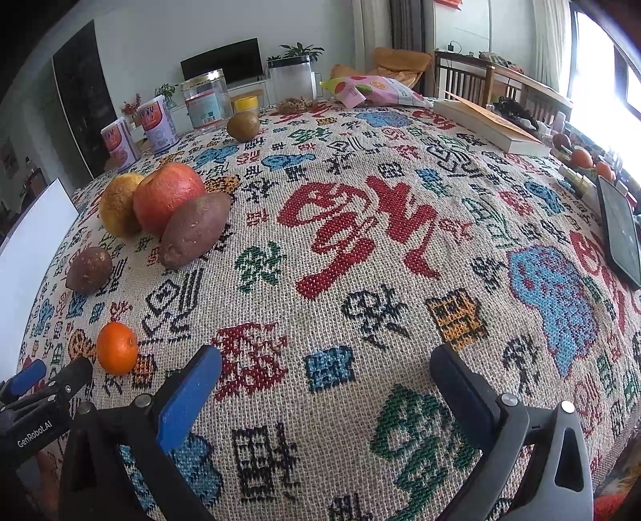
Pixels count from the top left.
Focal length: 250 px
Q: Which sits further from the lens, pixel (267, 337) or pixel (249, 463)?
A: Pixel (267, 337), it's more distant.
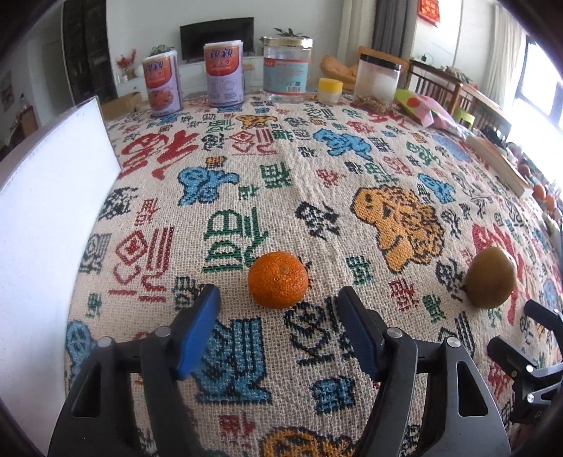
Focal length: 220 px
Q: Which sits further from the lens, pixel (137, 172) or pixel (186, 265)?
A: Pixel (137, 172), it's more distant.
